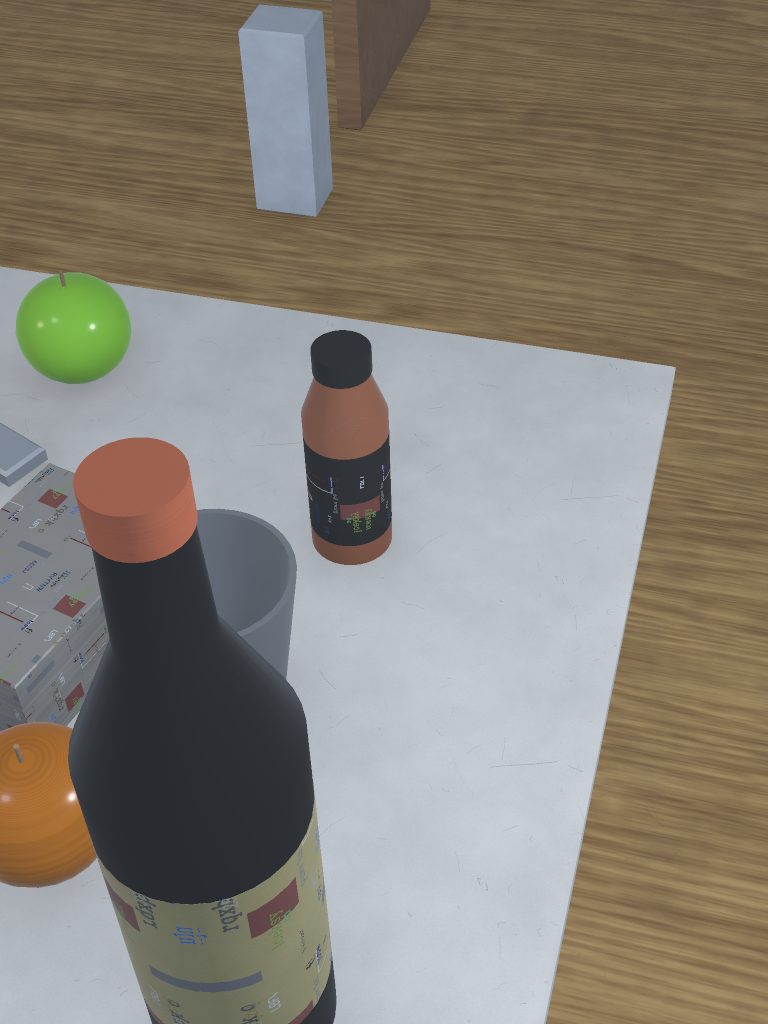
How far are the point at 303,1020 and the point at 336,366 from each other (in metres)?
0.297

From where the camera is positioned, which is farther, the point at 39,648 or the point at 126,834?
the point at 39,648

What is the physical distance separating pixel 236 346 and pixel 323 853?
1.246 feet

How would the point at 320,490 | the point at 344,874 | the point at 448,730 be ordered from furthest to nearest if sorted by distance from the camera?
the point at 320,490 → the point at 448,730 → the point at 344,874

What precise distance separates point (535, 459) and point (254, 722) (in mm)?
420

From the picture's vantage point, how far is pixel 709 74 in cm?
270.0

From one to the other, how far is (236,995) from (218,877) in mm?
79

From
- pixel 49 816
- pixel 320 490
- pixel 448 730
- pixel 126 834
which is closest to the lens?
pixel 126 834

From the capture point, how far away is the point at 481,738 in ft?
2.142

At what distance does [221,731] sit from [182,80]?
2.551 m

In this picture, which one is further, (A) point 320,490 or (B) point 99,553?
(A) point 320,490

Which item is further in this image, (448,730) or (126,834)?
(448,730)

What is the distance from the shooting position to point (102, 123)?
2.622m

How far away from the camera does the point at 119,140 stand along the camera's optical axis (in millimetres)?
2574

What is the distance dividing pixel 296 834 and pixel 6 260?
2030mm

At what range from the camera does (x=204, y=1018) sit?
486 mm

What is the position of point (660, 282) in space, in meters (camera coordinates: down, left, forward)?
(-0.375, -0.451, 2.203)

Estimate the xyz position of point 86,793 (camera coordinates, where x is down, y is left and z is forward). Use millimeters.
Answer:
(86, 91, 412)

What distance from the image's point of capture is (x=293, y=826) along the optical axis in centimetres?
43.1

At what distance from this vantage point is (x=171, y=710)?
1.269 ft

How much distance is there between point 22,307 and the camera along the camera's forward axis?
2.695 ft

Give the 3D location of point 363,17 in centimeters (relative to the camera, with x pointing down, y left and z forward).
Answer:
(-89.9, 3.7, 245.4)

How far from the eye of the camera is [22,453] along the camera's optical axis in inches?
31.10
